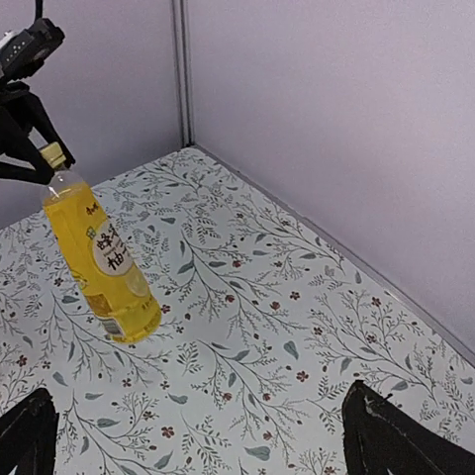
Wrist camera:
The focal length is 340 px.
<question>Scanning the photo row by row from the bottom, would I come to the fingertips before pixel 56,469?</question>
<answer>no</answer>
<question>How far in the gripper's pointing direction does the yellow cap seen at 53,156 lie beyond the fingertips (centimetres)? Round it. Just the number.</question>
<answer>21</answer>
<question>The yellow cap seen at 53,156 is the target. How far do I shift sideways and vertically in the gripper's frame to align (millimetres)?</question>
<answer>left: 119; up: 35</answer>
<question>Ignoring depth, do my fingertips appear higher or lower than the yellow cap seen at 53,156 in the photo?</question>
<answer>lower</answer>
